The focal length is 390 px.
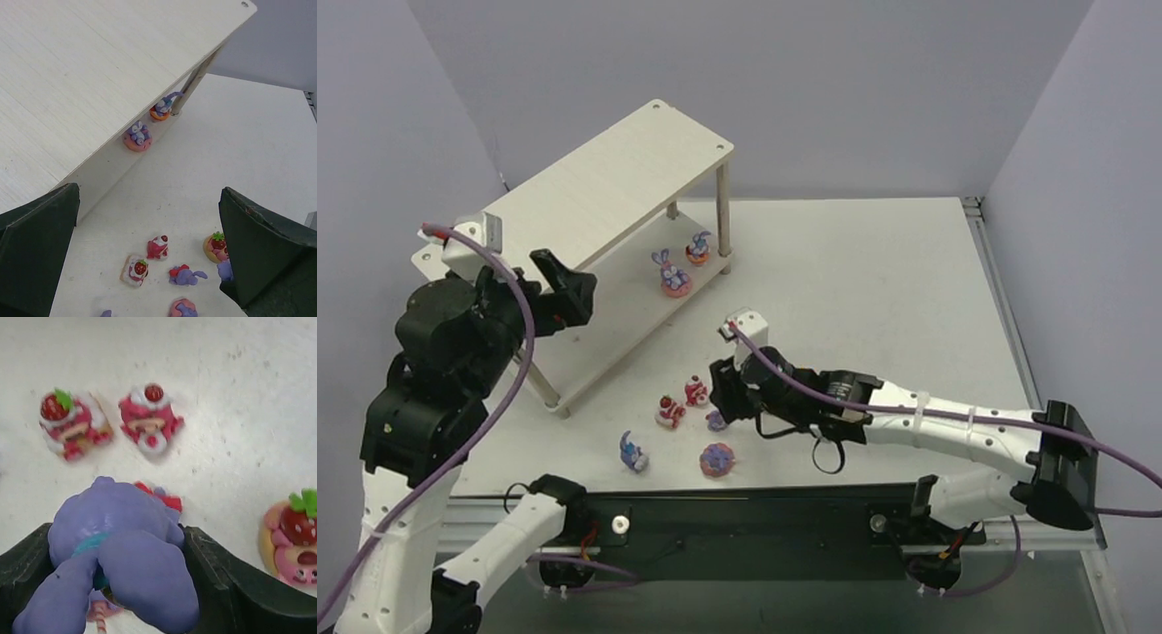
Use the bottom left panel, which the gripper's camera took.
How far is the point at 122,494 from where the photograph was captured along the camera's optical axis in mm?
119

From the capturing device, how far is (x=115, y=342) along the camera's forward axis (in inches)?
13.17

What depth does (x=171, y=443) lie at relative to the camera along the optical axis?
319 mm

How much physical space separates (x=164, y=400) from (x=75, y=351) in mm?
121

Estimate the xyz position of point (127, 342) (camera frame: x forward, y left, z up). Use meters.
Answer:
(0.333, 0.028, 0.117)

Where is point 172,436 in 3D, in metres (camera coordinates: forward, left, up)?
(0.319, -0.011, 0.032)

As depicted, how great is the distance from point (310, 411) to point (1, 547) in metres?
0.280

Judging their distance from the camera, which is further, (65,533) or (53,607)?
(65,533)

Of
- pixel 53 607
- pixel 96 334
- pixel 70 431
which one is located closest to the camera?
pixel 53 607

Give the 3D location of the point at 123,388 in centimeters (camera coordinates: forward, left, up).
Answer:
(32.9, 3.1, 7.5)

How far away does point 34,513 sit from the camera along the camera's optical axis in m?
0.327

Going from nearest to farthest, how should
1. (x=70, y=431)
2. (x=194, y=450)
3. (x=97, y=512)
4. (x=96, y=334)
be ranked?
1. (x=97, y=512)
2. (x=70, y=431)
3. (x=194, y=450)
4. (x=96, y=334)

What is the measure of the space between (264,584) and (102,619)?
23.0 cm

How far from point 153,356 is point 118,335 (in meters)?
0.038

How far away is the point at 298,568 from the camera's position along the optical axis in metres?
0.264

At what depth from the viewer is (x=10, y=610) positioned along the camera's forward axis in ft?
0.249

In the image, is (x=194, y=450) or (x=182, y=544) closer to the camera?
(x=182, y=544)

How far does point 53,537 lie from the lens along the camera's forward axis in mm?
116

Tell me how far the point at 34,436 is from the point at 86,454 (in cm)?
5.2

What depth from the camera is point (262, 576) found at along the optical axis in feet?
0.296

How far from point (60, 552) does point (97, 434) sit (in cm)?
20.2

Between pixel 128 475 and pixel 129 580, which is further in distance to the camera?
pixel 128 475

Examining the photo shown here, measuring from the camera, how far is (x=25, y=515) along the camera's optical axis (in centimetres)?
32.8
